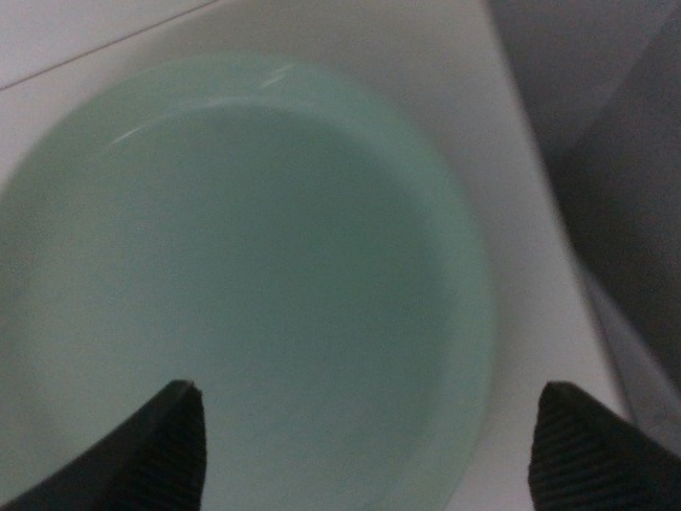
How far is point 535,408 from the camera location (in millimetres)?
208

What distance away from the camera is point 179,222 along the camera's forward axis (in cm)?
23.6

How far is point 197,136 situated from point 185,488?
16.0 centimetres

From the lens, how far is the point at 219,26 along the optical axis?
0.247 metres

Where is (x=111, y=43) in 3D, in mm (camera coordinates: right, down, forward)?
(-89, -83, 249)

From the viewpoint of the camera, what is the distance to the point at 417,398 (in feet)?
0.701

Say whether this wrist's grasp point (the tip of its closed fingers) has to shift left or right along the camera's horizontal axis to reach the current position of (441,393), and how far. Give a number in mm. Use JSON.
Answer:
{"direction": "right", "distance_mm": 29}

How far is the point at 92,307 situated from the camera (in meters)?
0.236

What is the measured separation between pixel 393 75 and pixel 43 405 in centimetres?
17.5

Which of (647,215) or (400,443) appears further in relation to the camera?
(647,215)

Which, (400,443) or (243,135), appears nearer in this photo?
(400,443)

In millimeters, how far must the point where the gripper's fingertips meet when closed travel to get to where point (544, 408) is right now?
32

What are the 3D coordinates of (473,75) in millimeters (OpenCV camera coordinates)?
(47, -63, 228)

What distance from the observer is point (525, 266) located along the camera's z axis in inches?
8.47

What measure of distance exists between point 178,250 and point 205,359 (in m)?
0.041

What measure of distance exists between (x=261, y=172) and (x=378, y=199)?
0.146ft

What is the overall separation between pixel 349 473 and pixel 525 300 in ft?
0.268

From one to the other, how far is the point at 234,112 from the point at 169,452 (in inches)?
6.50

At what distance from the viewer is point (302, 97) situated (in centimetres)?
23.7

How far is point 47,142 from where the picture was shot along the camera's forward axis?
0.248 m

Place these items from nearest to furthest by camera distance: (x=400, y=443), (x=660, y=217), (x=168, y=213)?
(x=400, y=443) → (x=168, y=213) → (x=660, y=217)

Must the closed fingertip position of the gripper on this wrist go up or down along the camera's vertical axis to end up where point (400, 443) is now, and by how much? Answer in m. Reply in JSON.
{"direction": "down", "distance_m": 0.029}

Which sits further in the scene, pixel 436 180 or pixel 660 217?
pixel 660 217

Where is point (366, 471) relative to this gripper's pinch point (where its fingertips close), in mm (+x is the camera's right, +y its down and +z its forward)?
(4, 39, 93)

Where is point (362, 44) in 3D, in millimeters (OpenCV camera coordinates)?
(8, -77, 236)

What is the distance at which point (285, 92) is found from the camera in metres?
0.238

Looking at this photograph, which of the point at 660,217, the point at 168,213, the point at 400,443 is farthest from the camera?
the point at 660,217
